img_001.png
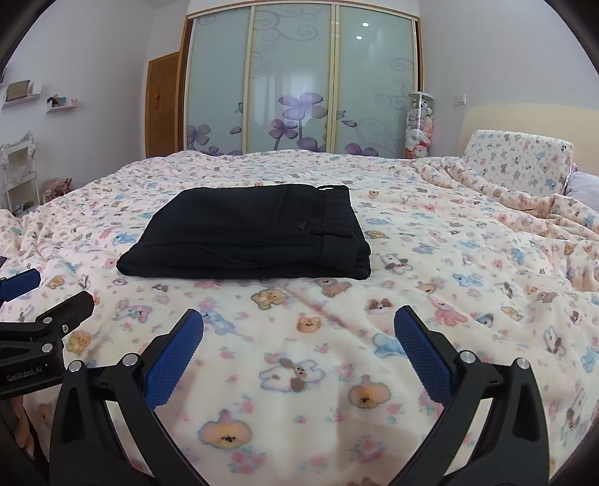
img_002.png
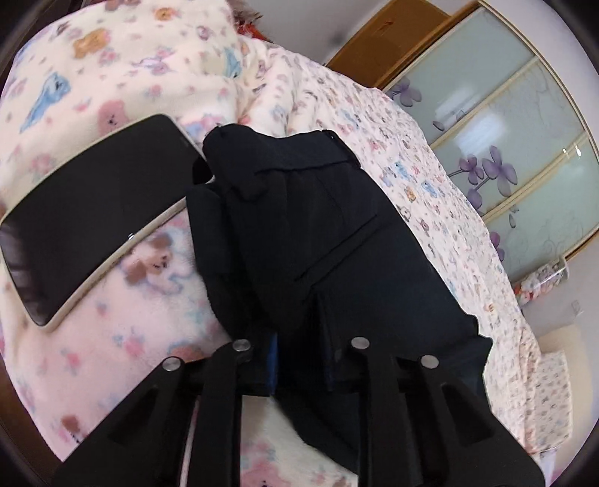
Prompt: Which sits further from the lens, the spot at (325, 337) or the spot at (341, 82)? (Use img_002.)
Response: As for the spot at (341, 82) and the spot at (325, 337), the farther away is the spot at (341, 82).

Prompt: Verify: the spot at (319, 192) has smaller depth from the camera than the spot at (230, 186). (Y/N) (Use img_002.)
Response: N

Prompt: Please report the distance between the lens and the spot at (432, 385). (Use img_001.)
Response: The distance between the lens and the spot at (432, 385) is 0.063 m.

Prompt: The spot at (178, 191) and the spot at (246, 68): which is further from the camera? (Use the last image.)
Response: Checking the spot at (178, 191) against the spot at (246, 68), the farther from the camera turns out to be the spot at (246, 68).

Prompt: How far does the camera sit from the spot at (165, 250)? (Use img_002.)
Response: In camera coordinates, the spot at (165, 250) has a depth of 0.093 m.

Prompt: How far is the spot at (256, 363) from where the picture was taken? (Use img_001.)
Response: The photo places the spot at (256, 363) at a depth of 0.144 m.

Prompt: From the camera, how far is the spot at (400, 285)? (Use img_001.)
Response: In camera coordinates, the spot at (400, 285) has a depth of 0.228 m.

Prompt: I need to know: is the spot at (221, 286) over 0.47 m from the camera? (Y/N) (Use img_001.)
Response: N

